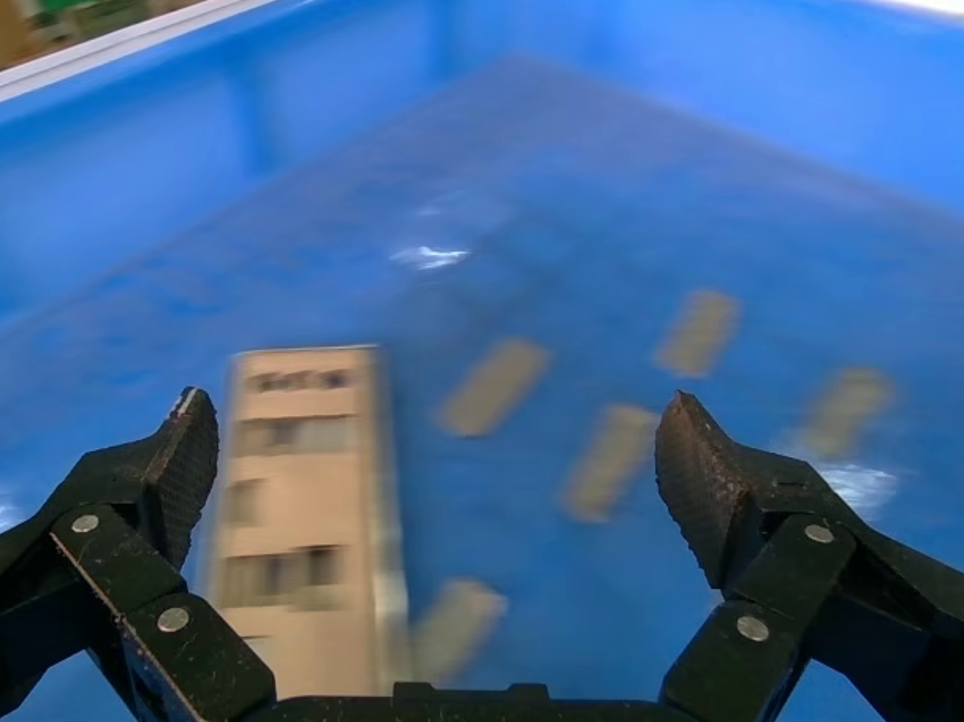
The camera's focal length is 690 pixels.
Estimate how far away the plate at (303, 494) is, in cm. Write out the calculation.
Physical size ~ 4.8 cm
Opposite edges: (213, 526), (394, 518)
Size in the image = sqrt((394 - 213)**2 + (526 - 518)**2) = 181 px
Depth = focal length * physical size / size in the image = 690 * 4.8 / 181 = 18.3 cm
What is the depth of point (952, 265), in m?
0.264
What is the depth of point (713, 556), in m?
0.128
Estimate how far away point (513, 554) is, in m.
0.185
